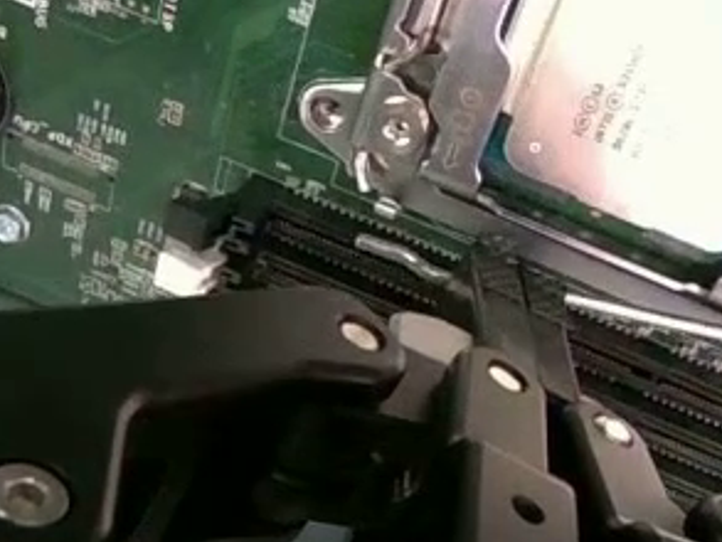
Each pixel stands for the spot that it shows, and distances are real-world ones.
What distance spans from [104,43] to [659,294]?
3.92 inches

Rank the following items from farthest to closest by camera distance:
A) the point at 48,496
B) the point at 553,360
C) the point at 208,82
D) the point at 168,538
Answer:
the point at 208,82, the point at 553,360, the point at 168,538, the point at 48,496

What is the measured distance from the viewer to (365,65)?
15.6 centimetres

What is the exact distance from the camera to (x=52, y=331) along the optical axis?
0.292 feet

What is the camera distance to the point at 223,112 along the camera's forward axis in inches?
6.58

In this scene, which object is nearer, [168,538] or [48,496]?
[48,496]

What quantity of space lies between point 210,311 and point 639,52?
0.071 m

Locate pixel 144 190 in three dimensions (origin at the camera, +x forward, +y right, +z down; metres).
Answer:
(0.179, -0.038, -0.014)

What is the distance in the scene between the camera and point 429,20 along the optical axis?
144mm

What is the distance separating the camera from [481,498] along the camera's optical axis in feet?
0.283

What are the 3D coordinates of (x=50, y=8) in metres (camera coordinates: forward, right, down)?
(0.168, -0.050, -0.042)

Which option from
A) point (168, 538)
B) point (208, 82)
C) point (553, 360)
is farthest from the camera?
point (208, 82)

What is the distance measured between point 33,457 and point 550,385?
0.070 m

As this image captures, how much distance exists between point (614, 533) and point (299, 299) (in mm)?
43

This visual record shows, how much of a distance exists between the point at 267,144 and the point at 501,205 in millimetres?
41

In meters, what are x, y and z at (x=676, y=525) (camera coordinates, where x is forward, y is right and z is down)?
(0.107, 0.036, 0.029)

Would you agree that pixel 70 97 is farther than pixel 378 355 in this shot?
Yes

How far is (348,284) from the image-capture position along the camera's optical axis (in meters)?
0.170

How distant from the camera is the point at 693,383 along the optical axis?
0.162 meters

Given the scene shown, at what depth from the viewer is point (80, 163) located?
180 millimetres

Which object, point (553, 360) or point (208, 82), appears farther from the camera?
point (208, 82)

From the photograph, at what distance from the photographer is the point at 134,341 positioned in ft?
0.302

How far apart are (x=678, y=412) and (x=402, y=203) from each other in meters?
0.060
